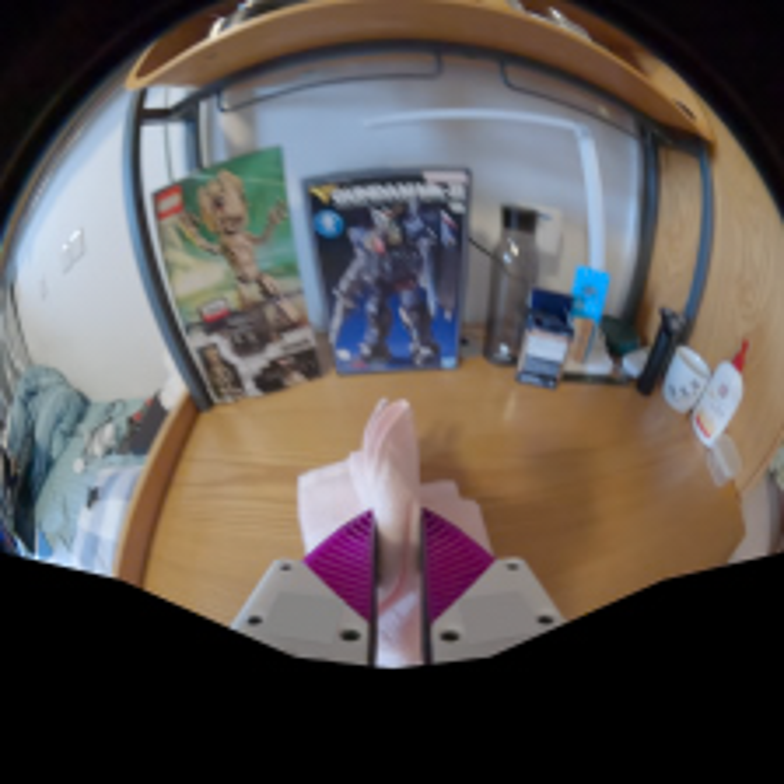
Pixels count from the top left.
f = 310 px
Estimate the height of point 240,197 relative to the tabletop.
About 31 cm
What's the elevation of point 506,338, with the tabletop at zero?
About 5 cm
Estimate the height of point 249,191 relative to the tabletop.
About 31 cm
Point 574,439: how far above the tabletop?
About 0 cm
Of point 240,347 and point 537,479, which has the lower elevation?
Point 537,479
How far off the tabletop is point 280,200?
About 29 cm
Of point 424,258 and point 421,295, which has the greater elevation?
Point 424,258
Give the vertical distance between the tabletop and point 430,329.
About 8 cm
